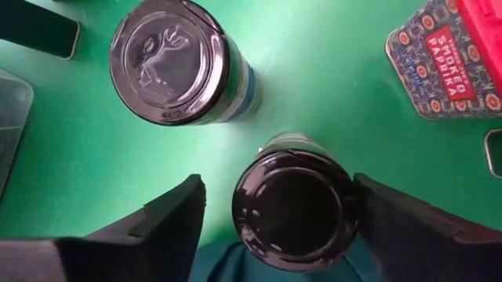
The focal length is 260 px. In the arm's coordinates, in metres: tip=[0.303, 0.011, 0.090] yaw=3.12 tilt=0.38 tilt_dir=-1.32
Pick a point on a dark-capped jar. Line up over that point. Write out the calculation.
Dark-capped jar: at (294, 207)
Where the gripper would land: (276, 187)
Offset right in the picture: about 0.006 m
Offset up in the picture: about -0.003 m
Picture right, in the arm's axes = (cos(yaw), sin(yaw)) = (cos(3.12), sin(3.12)) = (-1.000, 0.022)
Picture up, in the arm's axes = (-sin(yaw), cos(yaw)) = (-0.022, -1.000)
Move = offset right * picture right + offset up * picture up = 0.006 * (-1.000, 0.022) + (-0.003) * (-0.022, -1.000) = (-0.006, 0.003) m
New position = tip + move = (0.303, 0.011) + (-0.006, 0.003) = (0.297, 0.014) m
Length of the move = sqrt((-0.006)^2 + 0.003^2) = 0.007 m
Already lined up (within 0.02 m)? 0.007 < 0.02, so yes
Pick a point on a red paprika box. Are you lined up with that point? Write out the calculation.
Red paprika box: at (454, 63)
Where the gripper would land: (276, 187)
Offset right in the picture: about 0.082 m
Offset up in the picture: about 0.056 m
Picture right, in the arm's axes = (cos(yaw), sin(yaw)) = (cos(3.12), sin(3.12)) = (-1.000, 0.022)
Picture up, in the arm's axes = (-sin(yaw), cos(yaw)) = (-0.022, -1.000)
Move = offset right * picture right + offset up * picture up = 0.082 * (-1.000, 0.022) + 0.056 * (-0.022, -1.000) = (-0.083, -0.054) m
New position = tip + move = (0.303, 0.011) + (-0.083, -0.054) = (0.220, -0.043) m
Length of the move = sqrt((-0.083)^2 + (-0.054)^2) = 0.099 m
Lined up (within 0.02 m)? 0.099 >= 0.02, so no
